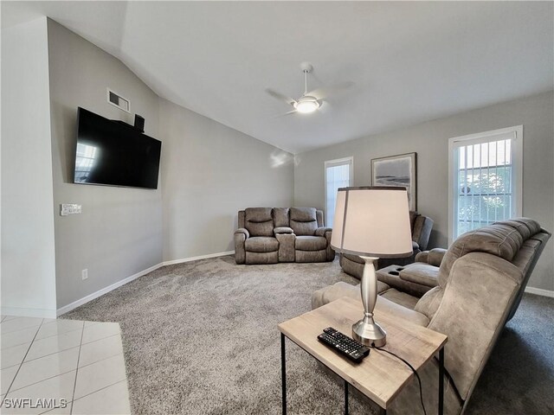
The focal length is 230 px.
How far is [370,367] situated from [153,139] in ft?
13.0

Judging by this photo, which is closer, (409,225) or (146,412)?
(409,225)

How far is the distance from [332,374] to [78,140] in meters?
3.30

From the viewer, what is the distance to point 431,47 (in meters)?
2.21

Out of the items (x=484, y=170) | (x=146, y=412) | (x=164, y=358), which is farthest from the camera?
(x=484, y=170)

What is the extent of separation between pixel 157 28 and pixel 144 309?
310cm

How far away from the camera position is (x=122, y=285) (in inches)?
123

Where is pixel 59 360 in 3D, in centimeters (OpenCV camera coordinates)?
(-164, 116, 170)

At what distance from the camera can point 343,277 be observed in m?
3.38

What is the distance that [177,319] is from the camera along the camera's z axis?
2271mm

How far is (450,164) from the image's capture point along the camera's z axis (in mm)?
3422

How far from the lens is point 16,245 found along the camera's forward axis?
2.35 m

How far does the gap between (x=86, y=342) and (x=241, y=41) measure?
324cm

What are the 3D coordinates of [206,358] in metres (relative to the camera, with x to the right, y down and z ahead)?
(-0.54, 1.15, 1.71)

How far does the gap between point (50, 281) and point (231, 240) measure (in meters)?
2.99

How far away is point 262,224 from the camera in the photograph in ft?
15.5

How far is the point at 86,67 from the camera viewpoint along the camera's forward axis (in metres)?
2.66

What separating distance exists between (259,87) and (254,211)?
239cm

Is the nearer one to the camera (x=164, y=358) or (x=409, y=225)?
(x=409, y=225)

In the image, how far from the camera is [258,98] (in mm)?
3521

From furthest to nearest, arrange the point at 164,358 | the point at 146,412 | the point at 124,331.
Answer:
the point at 124,331 > the point at 164,358 > the point at 146,412

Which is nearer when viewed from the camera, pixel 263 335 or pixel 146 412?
pixel 146 412

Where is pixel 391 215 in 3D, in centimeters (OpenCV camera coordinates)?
(46, 3, 90)
